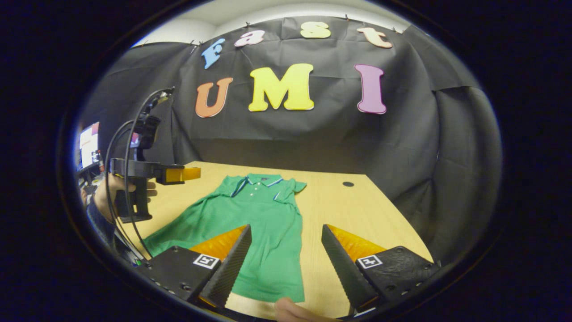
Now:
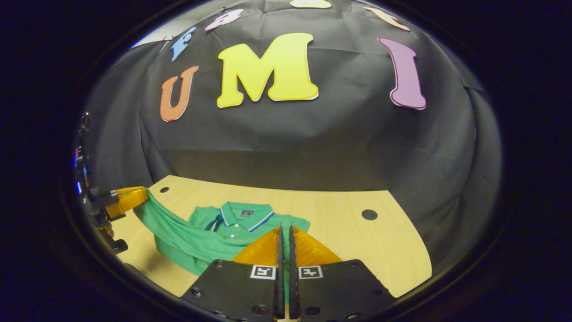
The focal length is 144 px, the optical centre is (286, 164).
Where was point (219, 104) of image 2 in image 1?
[250, 109]
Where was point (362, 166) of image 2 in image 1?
[342, 152]
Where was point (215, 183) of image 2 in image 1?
[237, 165]
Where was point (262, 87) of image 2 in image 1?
[280, 100]
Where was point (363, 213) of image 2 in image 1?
[344, 183]
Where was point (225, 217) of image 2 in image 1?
[249, 179]
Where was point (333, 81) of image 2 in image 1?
[323, 97]
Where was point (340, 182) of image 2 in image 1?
[328, 163]
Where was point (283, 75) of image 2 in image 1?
[294, 94]
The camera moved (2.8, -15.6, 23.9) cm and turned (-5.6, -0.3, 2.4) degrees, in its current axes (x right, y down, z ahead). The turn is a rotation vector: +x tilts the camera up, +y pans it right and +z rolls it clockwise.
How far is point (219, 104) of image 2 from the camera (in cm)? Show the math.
Match in image 1: (250, 109)
Lens distortion: too large to triangulate
Estimated depth ≈ 41.4 cm
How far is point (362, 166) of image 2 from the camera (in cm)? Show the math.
Match in image 1: (342, 152)
Lens distortion: too large to triangulate
Estimated depth ≈ 42.8 cm
